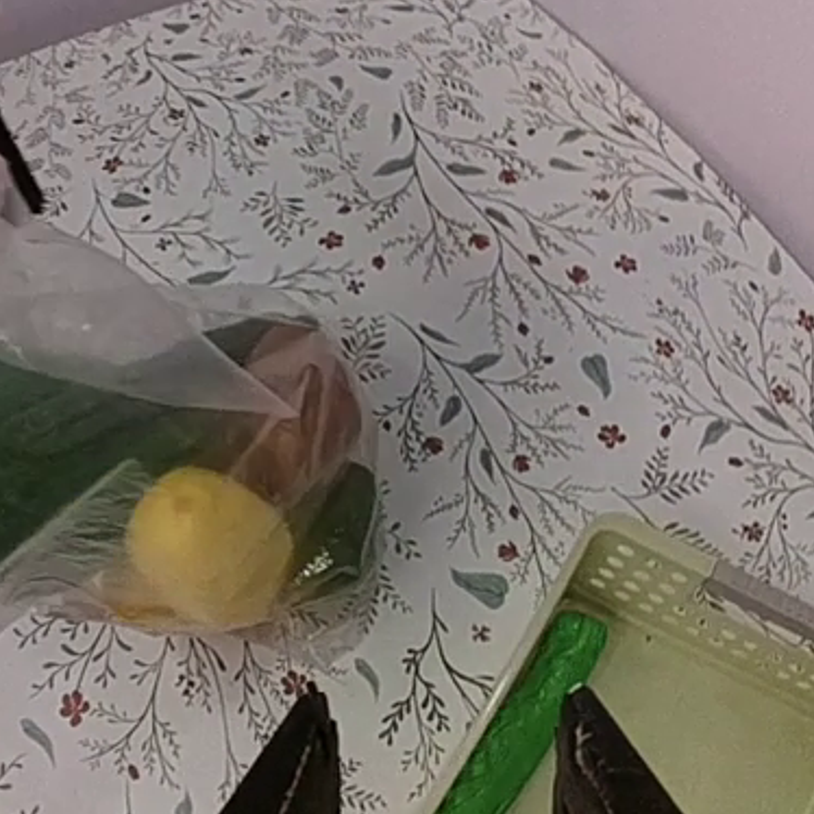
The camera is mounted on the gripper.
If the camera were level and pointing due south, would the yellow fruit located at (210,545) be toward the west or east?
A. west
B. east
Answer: B
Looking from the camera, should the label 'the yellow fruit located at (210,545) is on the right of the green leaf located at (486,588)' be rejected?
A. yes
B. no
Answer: A
